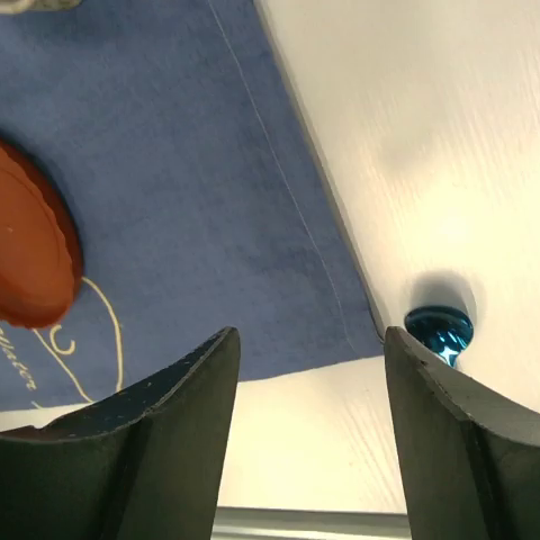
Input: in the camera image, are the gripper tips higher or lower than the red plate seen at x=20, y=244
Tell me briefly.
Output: In the camera image, the gripper tips appear lower than the red plate seen at x=20, y=244.
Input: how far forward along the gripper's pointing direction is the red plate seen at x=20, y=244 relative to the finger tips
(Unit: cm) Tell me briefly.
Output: Approx. 17.5 cm.
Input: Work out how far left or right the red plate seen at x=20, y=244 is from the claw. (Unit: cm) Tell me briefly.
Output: About 24.9 cm to the left.
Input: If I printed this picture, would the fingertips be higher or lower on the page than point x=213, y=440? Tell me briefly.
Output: The fingertips are higher in the picture.
